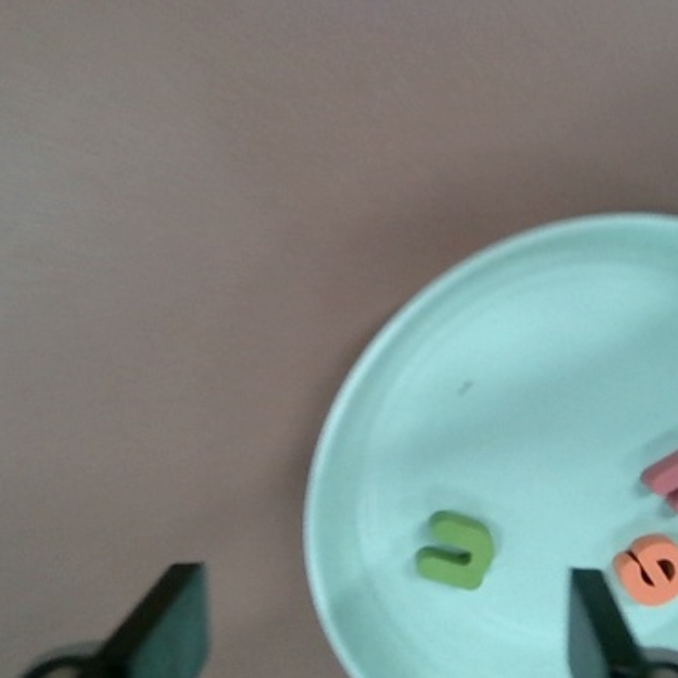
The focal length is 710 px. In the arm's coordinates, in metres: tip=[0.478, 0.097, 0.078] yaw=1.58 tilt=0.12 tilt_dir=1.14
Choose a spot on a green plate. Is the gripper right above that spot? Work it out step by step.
Green plate: at (603, 341)
Going straight down, the gripper lands at: (380, 477)
Offset right in the picture ≈ 0.076 m
Offset up in the picture ≈ 0.042 m
Picture right, in the arm's axes = (cos(yaw), sin(yaw)) = (cos(1.58), sin(1.58)) = (-0.009, 1.000)
Picture up, in the arm's axes = (-sin(yaw), cos(yaw)) = (-1.000, -0.009)
Move = offset right × picture right + offset up × picture up = 0.076 × (-0.009, 1.000) + 0.042 × (-1.000, -0.009) = (-0.043, 0.076) m
Goal = tip + move = (0.478, 0.097) + (-0.043, 0.076) = (0.435, 0.173) m
Distance to move = √((-0.043)² + 0.076²) = 0.087 m
Lined up (within 0.02 m)? 0.087 ≥ 0.02, so no
